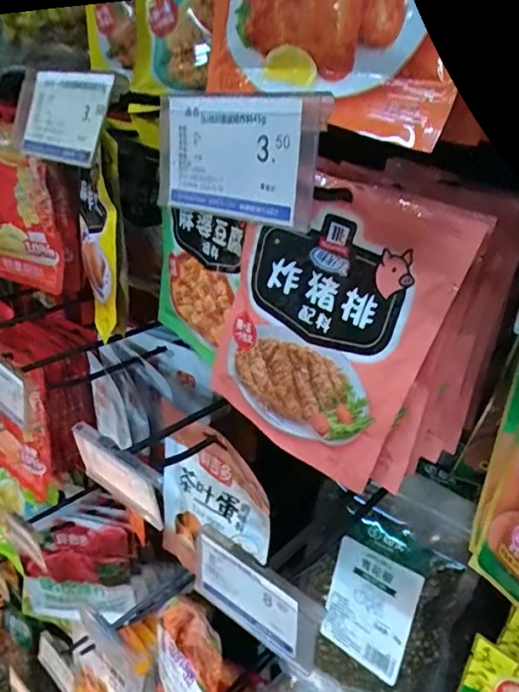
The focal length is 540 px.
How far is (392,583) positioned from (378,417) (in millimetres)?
198

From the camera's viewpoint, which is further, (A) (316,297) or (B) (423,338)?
(A) (316,297)

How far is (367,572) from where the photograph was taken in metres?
0.424

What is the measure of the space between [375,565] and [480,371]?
19.0 centimetres

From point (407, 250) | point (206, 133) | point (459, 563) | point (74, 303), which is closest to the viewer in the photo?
point (206, 133)

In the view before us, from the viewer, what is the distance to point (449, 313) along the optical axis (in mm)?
246

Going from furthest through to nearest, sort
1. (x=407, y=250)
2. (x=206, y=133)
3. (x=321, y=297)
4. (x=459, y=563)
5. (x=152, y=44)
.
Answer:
1. (x=459, y=563)
2. (x=152, y=44)
3. (x=321, y=297)
4. (x=407, y=250)
5. (x=206, y=133)

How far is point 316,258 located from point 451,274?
6.9 cm

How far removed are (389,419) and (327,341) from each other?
0.170 ft

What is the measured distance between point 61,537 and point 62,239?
0.330m

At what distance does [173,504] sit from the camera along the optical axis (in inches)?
19.72

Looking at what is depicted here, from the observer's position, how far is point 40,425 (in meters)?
0.565

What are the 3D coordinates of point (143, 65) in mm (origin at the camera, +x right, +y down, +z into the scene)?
(-72, -173, 332)

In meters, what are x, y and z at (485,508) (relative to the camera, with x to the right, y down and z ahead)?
(0.132, 0.095, 0.313)

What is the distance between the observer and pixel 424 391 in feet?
0.911

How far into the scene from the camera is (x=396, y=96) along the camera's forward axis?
207 millimetres

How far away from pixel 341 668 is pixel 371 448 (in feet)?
0.839

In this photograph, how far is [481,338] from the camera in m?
0.302

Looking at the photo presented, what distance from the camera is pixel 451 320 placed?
0.254 meters

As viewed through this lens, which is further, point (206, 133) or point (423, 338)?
point (423, 338)

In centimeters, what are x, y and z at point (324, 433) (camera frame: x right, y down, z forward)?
(3.6, 4.9, 30.1)

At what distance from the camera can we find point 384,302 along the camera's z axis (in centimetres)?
25.6

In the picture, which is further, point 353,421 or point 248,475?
point 248,475
